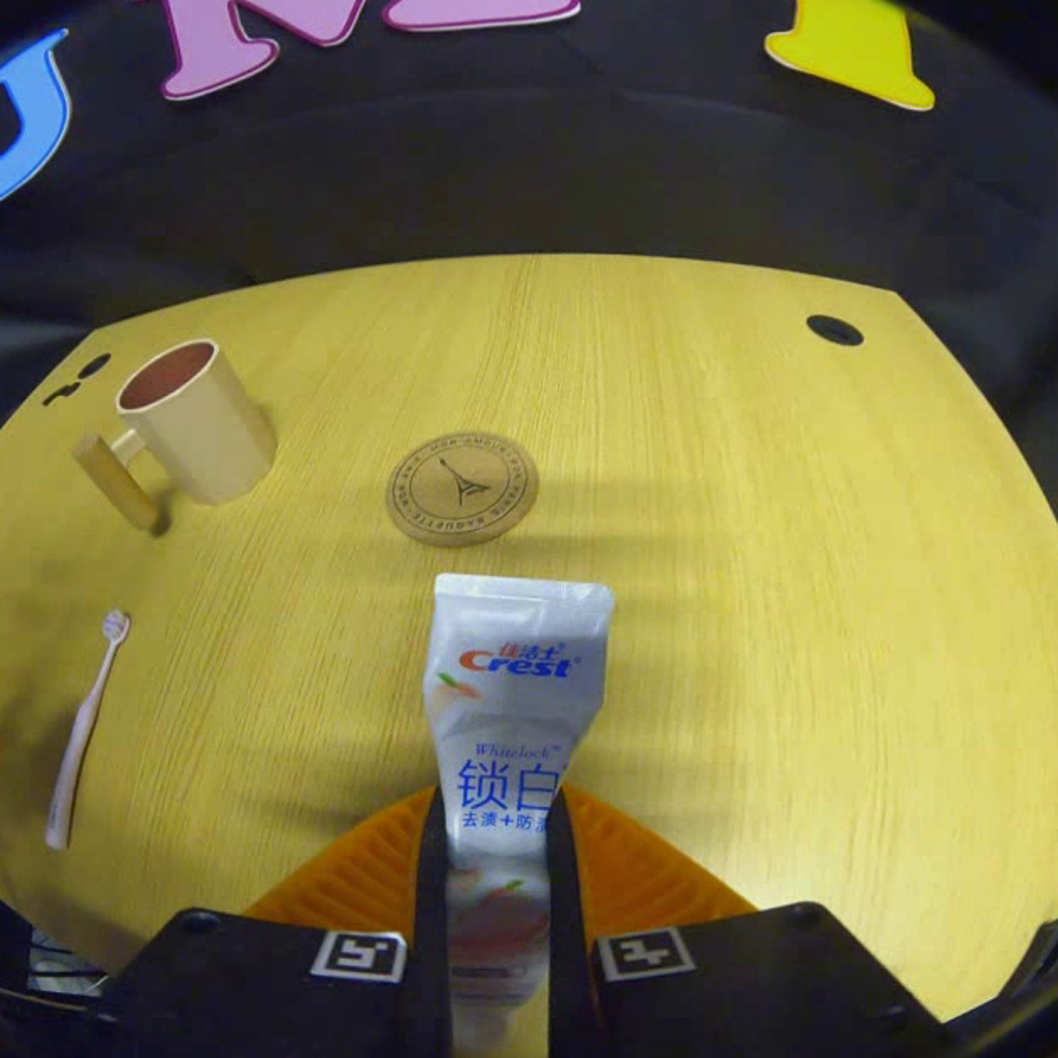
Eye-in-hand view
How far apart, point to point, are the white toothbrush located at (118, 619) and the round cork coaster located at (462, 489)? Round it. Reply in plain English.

A straight line from the white toothbrush located at (118, 619) to the round cork coaster located at (462, 489) would be 0.25 meters long.

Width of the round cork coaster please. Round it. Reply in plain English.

A gripper closing on the round cork coaster needs an opening of about 0.09 meters.

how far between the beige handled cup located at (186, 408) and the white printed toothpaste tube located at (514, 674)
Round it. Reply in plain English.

The distance from the beige handled cup located at (186, 408) to the white printed toothpaste tube located at (514, 674) is 0.28 meters.

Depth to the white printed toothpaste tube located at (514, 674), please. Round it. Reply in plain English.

The white printed toothpaste tube located at (514, 674) has a depth from the camera of 0.13 meters.

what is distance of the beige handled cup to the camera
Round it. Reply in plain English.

The z-distance from the camera to the beige handled cup is 0.28 meters.

